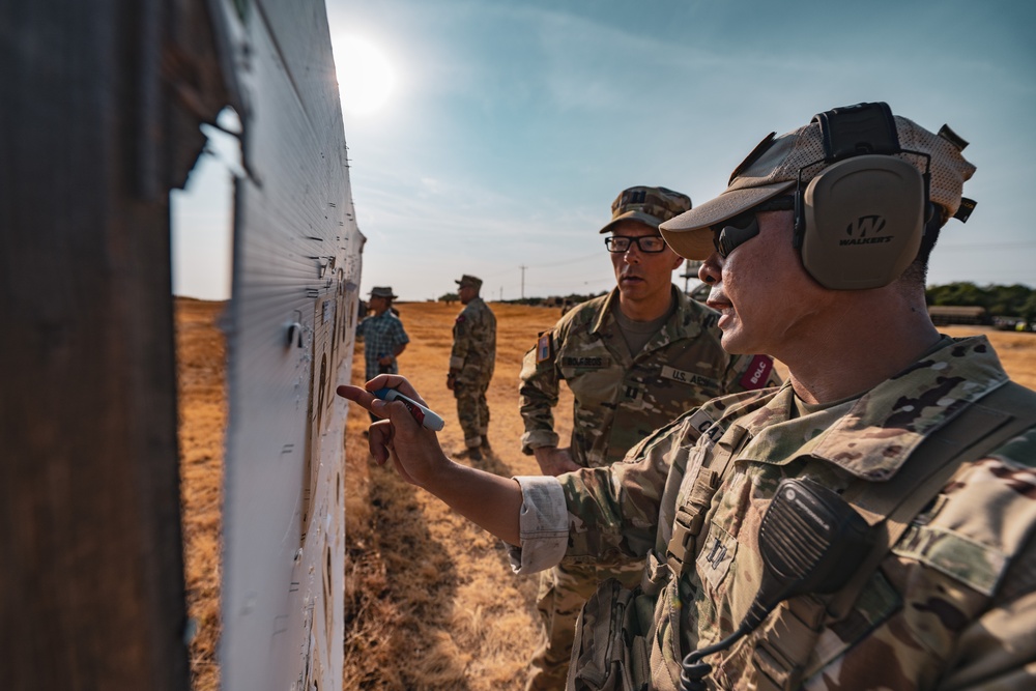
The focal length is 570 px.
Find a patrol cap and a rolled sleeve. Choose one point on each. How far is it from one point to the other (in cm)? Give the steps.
Patrol cap: pixel (784, 177), depth ≈ 52.2 cm
Rolled sleeve: pixel (540, 525), depth ≈ 64.1 cm
Offset in the image plane ≈ 42.2 cm
Depth offset = 64.1 - 52.2 = 11.9 cm
Straight-line distance = √(offset in the image plane² + depth offset²) = √(42.2² + 11.9²) = 43.8 cm
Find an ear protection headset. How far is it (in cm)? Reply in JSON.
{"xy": [860, 202], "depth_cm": 47.9}
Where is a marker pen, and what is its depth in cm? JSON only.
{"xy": [412, 408], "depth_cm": 61.7}
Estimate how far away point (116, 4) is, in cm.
20.5
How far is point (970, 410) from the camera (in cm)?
41.6
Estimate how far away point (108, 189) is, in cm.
20.8
